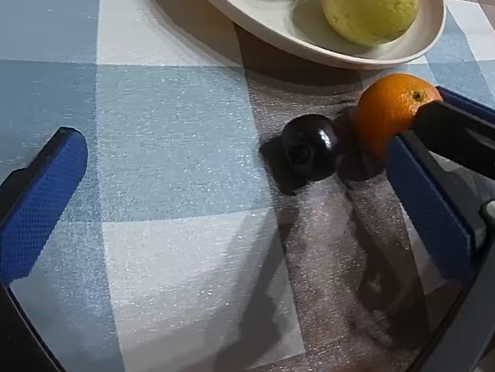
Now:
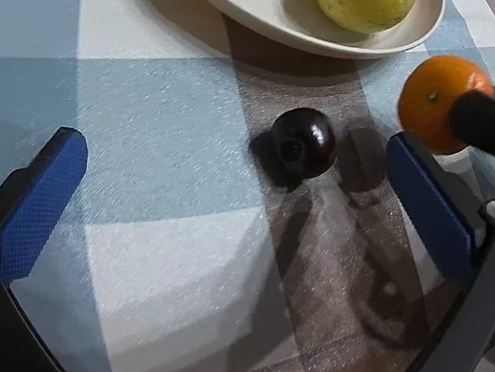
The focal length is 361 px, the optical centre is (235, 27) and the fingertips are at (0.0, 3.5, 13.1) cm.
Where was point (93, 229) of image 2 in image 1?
[110, 227]
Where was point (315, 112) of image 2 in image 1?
[323, 118]
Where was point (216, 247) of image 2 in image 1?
[227, 246]
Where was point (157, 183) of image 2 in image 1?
[172, 184]
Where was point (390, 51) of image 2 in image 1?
[393, 62]
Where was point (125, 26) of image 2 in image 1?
[141, 35]
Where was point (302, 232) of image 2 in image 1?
[309, 233]
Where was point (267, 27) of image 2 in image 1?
[277, 37]
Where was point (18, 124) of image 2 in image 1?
[38, 125]
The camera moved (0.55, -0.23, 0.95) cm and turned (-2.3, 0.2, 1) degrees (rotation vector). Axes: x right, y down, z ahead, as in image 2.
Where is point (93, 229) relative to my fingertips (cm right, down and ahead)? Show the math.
In image 1: (110, 227)
Lens distortion: too large to triangulate
Estimated depth ≈ 11.7 cm
Right of the camera ≈ -5.6 cm
Down from the camera ≈ 7.9 cm
From the fingertips = (right, down, depth) − fingertips = (-5.6, 7.9, 11.7) − (0.0, 3.5, 13.1) = (-5.6, 4.4, -1.4) cm
Would the fingertips close on that exact spot? no
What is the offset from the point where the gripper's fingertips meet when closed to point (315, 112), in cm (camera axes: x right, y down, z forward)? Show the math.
In image 1: (323, 118)
Lens distortion: too large to triangulate
Estimated depth ≈ 15.2 cm
Right of the camera ≈ 3.5 cm
Down from the camera ≈ 3.7 cm
From the fingertips = (right, down, depth) − fingertips = (3.5, 3.7, 15.2) − (0.0, 3.5, 13.1) = (3.5, 0.2, 2.1) cm
Would the fingertips close on that exact spot? no
